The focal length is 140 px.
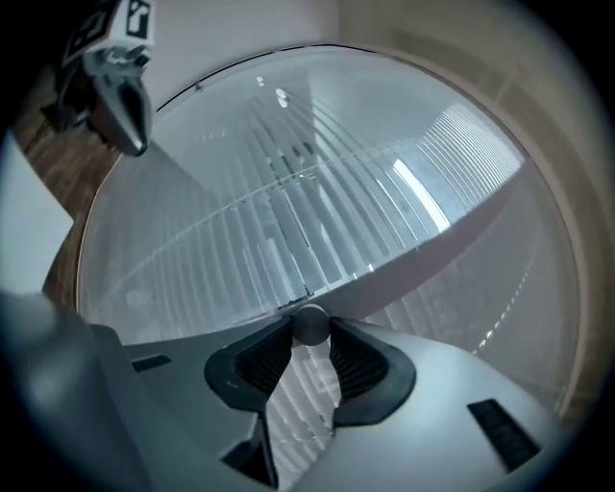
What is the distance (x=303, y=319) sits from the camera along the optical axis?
0.350ft

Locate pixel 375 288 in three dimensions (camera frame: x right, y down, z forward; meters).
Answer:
(0.057, 0.038, 0.115)

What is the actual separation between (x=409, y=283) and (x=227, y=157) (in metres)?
0.32

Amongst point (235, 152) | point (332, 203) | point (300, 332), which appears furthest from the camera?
point (235, 152)

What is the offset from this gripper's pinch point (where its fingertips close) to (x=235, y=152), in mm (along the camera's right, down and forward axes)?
(-121, -217, 110)

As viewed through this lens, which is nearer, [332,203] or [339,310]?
[339,310]

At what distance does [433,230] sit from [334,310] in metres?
0.14

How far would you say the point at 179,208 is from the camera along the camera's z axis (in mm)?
187

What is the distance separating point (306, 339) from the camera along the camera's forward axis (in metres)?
0.10

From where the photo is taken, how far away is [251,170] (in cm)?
19.8

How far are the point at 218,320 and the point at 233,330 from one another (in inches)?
0.94

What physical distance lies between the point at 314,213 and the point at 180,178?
0.28 m

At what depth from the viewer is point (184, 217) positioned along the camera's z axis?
0.18m

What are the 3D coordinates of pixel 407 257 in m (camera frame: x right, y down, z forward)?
(0.093, 0.012, 0.120)

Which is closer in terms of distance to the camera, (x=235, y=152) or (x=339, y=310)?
(x=339, y=310)

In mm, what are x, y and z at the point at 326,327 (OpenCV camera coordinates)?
(14, 65, 104)

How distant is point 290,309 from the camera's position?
12.6 centimetres

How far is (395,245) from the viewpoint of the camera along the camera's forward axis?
0.13 meters

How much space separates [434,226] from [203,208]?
0.30m

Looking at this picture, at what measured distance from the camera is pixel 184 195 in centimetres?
19.5

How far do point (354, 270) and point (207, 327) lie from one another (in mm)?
165

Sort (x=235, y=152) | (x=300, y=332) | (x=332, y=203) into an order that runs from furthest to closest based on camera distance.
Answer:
(x=235, y=152), (x=332, y=203), (x=300, y=332)

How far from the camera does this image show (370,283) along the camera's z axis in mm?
117

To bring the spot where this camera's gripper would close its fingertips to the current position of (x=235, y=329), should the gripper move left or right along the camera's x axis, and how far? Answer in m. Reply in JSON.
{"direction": "left", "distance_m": 0.062}

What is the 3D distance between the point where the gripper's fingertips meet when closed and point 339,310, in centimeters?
3.3

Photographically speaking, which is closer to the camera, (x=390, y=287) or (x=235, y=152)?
(x=390, y=287)
